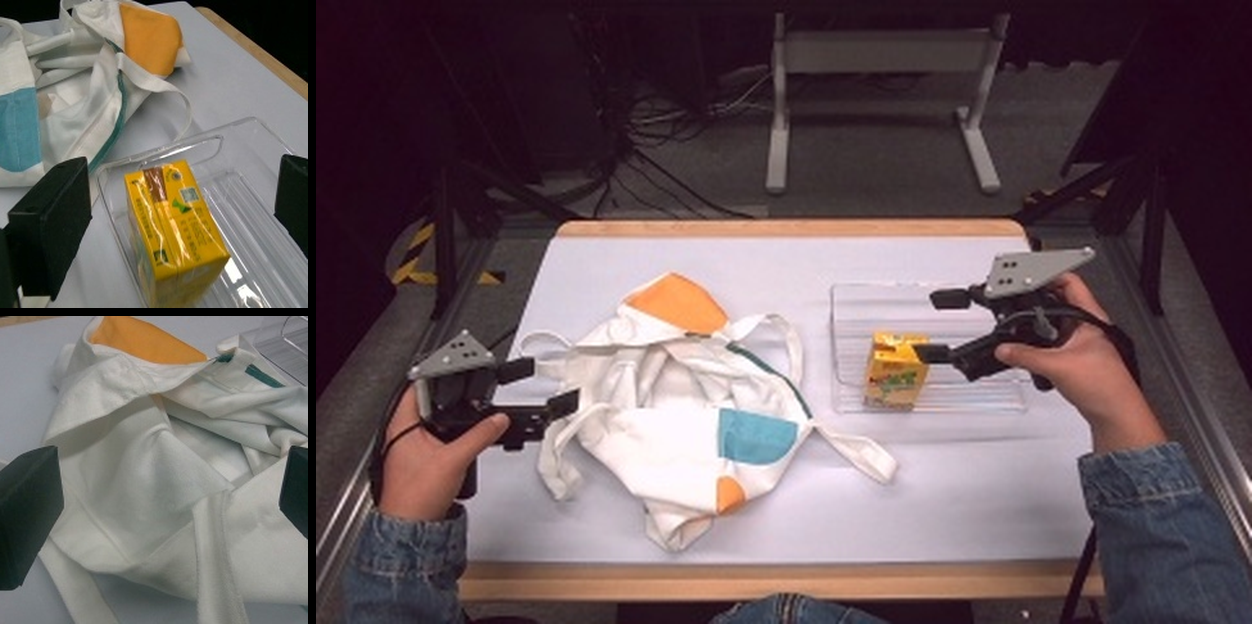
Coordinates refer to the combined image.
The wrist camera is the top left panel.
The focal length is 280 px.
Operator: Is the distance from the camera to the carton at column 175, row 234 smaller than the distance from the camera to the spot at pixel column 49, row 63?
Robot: yes
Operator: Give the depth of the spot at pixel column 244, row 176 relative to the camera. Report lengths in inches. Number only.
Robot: 12.1
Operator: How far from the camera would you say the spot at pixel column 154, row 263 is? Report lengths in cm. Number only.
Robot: 13.1
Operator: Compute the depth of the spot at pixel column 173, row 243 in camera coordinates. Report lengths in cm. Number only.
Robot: 13.8
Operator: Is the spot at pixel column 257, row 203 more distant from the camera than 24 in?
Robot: no
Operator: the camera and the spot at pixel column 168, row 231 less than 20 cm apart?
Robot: yes
